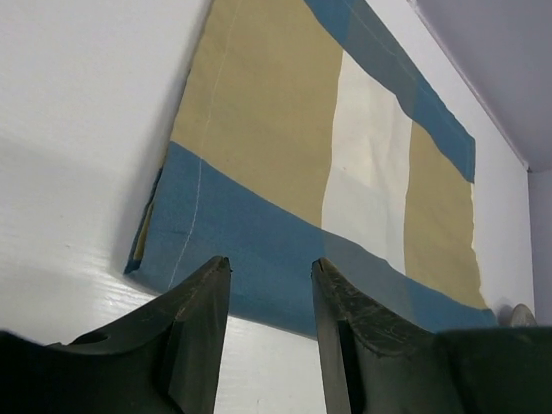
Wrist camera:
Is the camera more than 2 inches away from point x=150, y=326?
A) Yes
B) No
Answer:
A
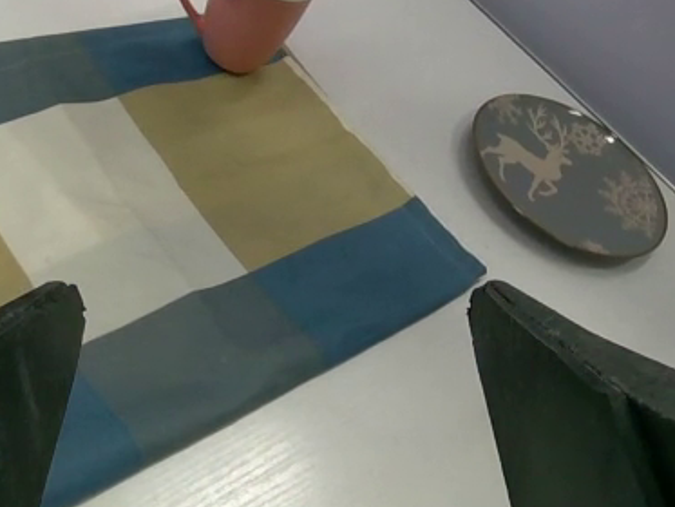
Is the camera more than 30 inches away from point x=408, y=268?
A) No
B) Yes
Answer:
A
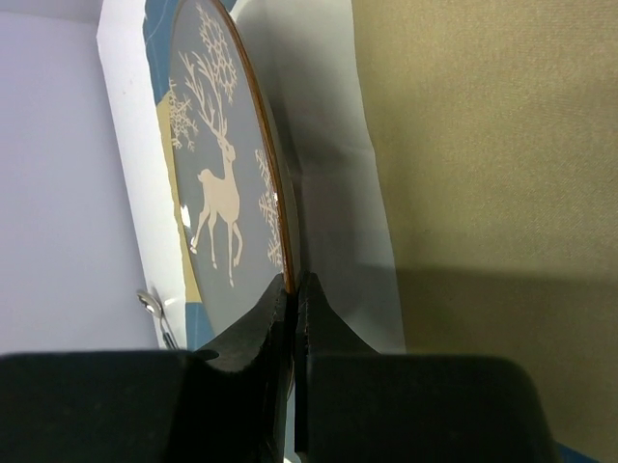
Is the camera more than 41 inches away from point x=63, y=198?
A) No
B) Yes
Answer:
A
